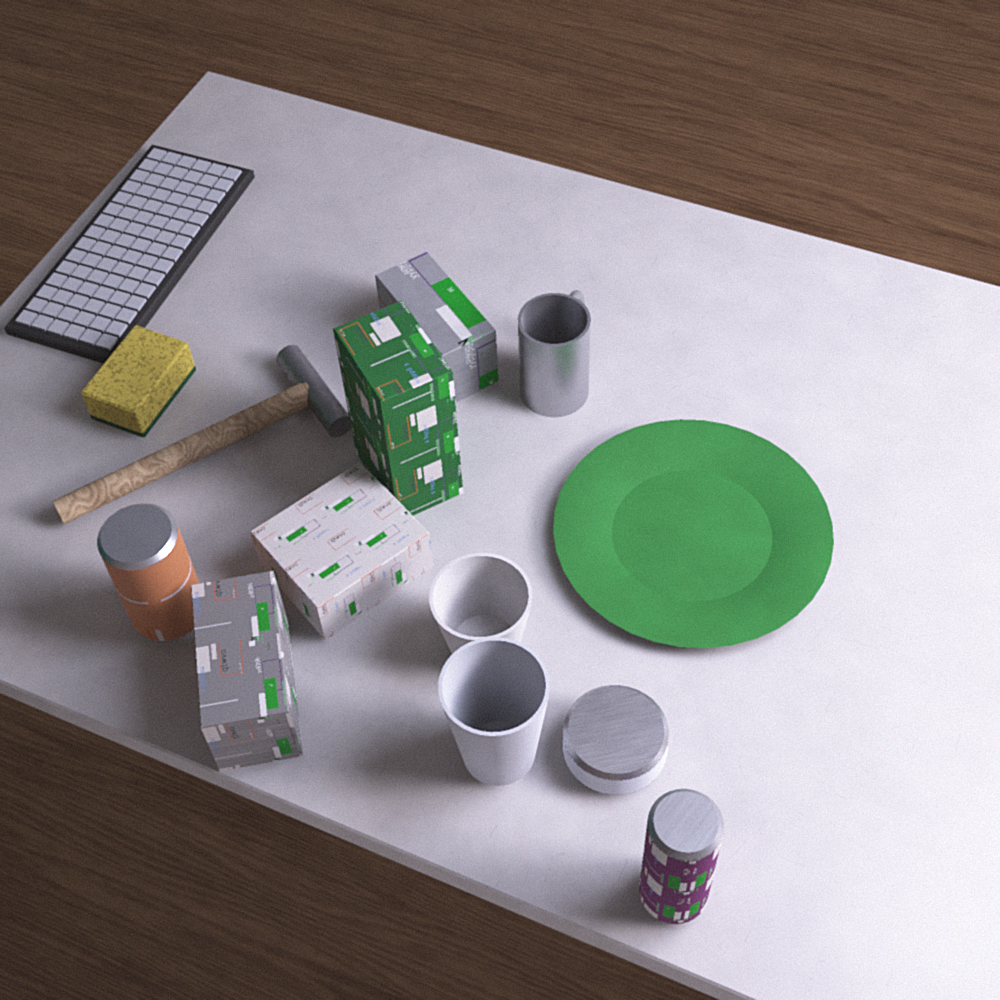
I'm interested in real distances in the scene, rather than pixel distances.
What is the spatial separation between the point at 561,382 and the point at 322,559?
28.8cm

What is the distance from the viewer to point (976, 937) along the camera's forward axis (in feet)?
3.501

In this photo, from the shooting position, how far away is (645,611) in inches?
48.48

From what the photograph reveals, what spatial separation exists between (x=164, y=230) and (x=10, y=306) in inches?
7.06

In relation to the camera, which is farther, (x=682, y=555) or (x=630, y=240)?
(x=630, y=240)

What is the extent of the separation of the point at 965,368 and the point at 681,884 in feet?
2.121

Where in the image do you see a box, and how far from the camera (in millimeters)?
(401, 406), 1188 millimeters

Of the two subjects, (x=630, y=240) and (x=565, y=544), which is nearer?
(x=565, y=544)

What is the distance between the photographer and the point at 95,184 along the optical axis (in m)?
2.860

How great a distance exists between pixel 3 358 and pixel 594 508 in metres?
0.627

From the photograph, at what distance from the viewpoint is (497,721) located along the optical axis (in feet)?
3.876

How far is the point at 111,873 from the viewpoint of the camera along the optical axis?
2.004 metres

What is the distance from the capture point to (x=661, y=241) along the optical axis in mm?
1514

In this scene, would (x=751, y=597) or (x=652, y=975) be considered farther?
(x=652, y=975)

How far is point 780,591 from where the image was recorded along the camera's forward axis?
1239mm

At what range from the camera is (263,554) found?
125.0 centimetres

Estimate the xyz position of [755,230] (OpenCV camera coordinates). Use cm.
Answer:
(27.3, -28.8, 151.9)

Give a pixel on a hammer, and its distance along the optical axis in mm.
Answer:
(216, 437), 1346 mm

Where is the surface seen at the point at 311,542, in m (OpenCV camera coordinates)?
(-0.163, 0.037, 1.234)
